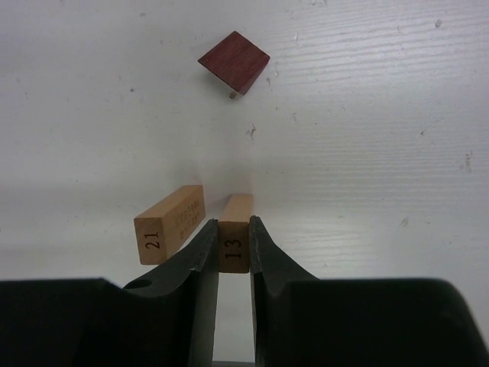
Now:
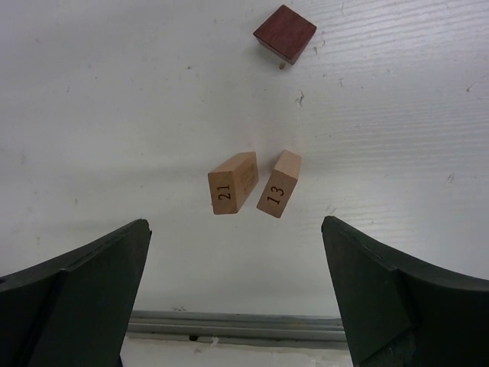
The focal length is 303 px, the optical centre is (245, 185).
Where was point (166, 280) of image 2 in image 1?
hidden
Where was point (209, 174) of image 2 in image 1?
[136, 219]
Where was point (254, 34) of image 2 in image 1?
[199, 61]
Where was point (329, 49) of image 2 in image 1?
[283, 81]
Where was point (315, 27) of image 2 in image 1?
[268, 57]
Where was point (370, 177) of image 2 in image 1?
[324, 218]
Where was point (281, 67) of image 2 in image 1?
[232, 97]
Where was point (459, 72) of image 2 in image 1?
[414, 114]
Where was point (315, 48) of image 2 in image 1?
[268, 79]
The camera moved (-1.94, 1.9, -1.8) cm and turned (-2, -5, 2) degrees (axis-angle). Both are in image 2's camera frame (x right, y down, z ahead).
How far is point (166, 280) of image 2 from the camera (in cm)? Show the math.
Same point in image 1: hidden, so can't triangulate
Depth ≈ 28.3 cm
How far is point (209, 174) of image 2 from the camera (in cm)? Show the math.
Same point in image 1: (136, 219)
Lens distortion: small
Without the rotation = (136, 219) rotated by (2, 5, -2) degrees = (166, 211)
Disparity in x = 166 − 209 = -43 px
Pixels from centre = 166 − 245 = -79 px
Depth = (focal length × move right − pixels from centre × move ahead) / disparity = (303 × (-1.94) − (-79) × (-1.8)) / (-43) = (-587.82 − 142.2) / (-43) = -730.02 / (-43) = 17.0 cm
